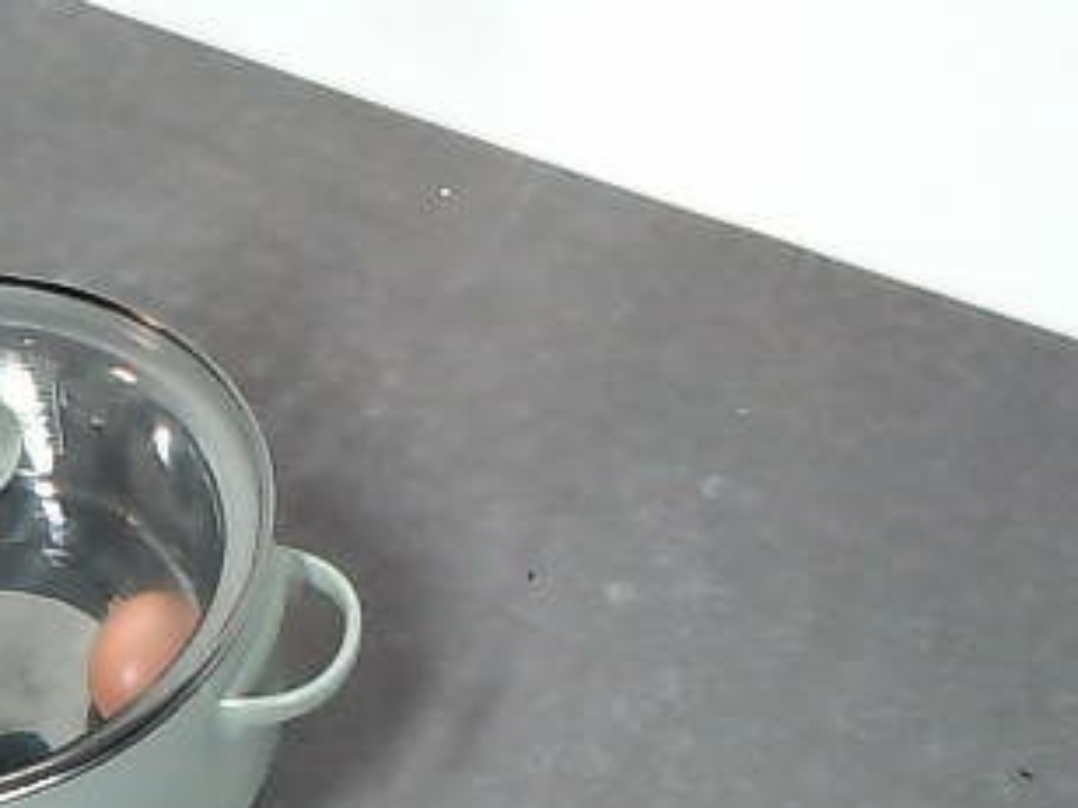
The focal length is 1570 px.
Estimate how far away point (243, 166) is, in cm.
87.7
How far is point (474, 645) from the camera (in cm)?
68.1
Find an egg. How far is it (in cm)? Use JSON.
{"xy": [145, 627], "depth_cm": 58.1}
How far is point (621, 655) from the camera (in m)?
0.683
